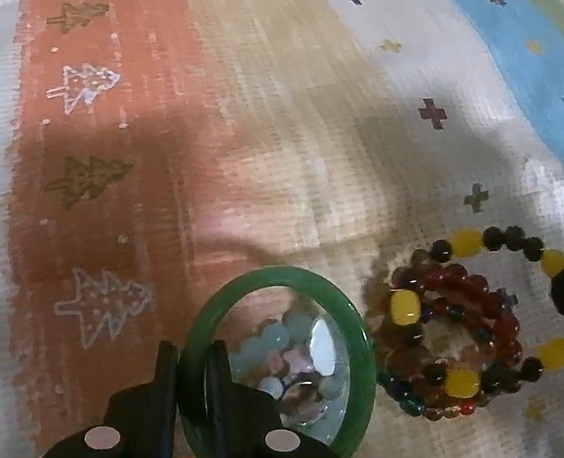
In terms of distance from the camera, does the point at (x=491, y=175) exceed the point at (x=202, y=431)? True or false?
True.
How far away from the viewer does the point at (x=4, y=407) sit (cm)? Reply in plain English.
It's 14.1 cm away.
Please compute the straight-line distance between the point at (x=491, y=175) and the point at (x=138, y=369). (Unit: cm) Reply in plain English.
Just about 20.4 cm.
